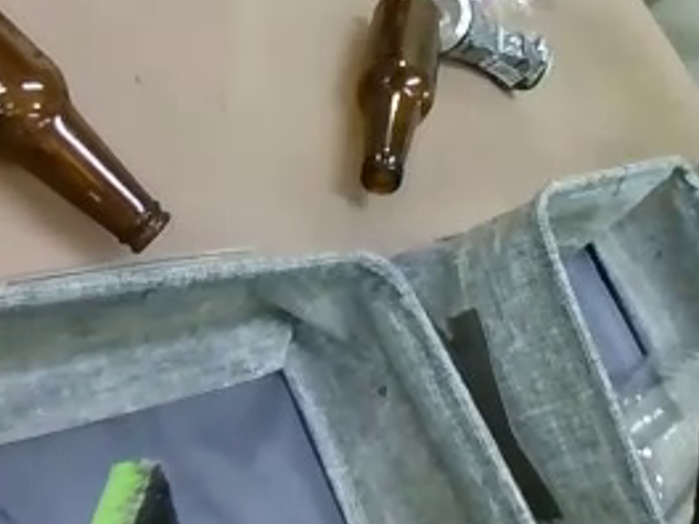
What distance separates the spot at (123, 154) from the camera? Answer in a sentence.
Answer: Seen from the camera, the spot at (123, 154) lies at a depth of 499 mm.
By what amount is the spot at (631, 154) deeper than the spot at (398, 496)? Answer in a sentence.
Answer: The spot at (631, 154) is more remote from the camera than the spot at (398, 496) by 444 mm.
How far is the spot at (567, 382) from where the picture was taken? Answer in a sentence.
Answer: The camera's distance to the spot at (567, 382) comes out to 500 mm.
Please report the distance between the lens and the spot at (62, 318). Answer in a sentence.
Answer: From where the picture was taken, the spot at (62, 318) is about 360 mm away.
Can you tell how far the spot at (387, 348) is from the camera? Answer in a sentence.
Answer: The spot at (387, 348) has a depth from the camera of 481 mm.
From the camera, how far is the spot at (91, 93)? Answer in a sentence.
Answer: The spot at (91, 93) lies at roughly 504 mm from the camera.
